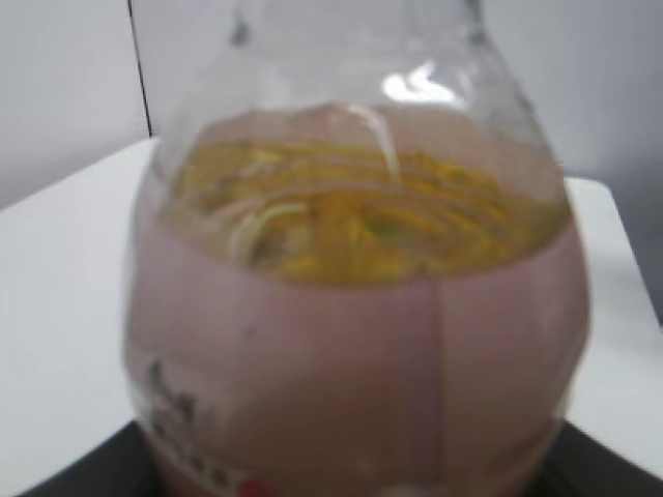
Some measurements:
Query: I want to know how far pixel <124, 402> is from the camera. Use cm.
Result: I'd say 27.1 cm.
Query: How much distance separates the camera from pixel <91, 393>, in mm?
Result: 275 mm from the camera.
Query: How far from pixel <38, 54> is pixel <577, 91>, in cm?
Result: About 53.0 cm, straight-line.
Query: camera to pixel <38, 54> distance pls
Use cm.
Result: I'd say 52.3 cm.
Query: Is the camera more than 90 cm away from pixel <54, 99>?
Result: no
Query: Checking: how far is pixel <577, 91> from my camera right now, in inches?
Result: 18.8 in.
